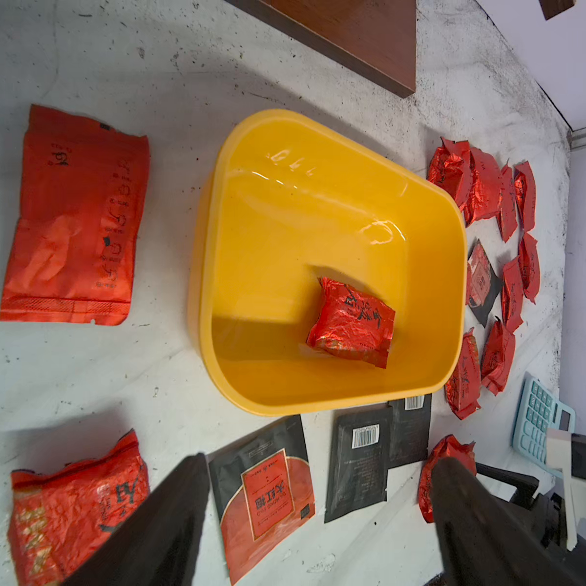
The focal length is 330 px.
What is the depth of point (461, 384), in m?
0.399
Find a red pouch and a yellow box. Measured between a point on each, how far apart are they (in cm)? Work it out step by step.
Red pouch: at (83, 184), depth ≈ 16.9 cm
Yellow box: at (311, 208), depth ≈ 27.4 cm
Difference across the image ≈ 11.3 cm
Depth difference = 27.4 - 16.9 = 10.5 cm
Distance = sqrt(difference across the image^2 + depth difference^2) = sqrt(11.3^2 + 10.5^2) = 15.4 cm
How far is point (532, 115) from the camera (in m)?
0.580
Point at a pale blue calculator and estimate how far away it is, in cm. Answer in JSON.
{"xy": [542, 411], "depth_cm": 57.2}
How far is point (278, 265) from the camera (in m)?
0.254
